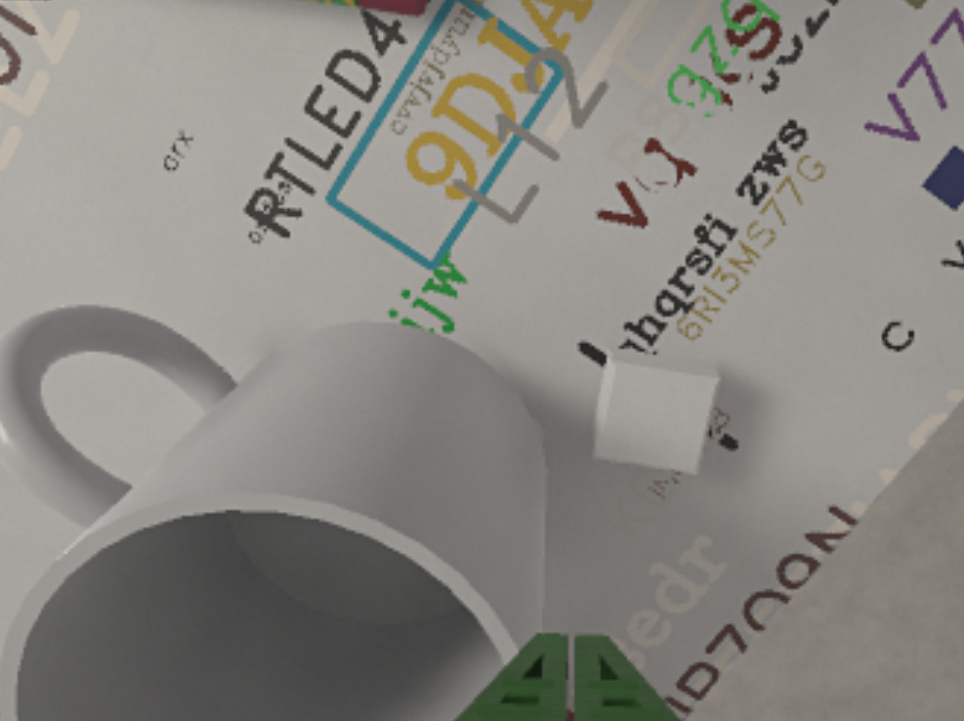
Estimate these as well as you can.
| the mug at pixel (259, 625) L-R distance from jaws | left 8.0cm |
| lateral and vertical gripper move to the surface at (92, 33) | left 11.2cm / up 7.8cm |
| gap fingertips the block at pixel (654, 411) | 11.0cm |
| approach-axis distance from the fingertips to the mug at pixel (259, 625) | 9.6cm |
| the surface at (92, 33) axial distance ahead of gripper | 12.2cm |
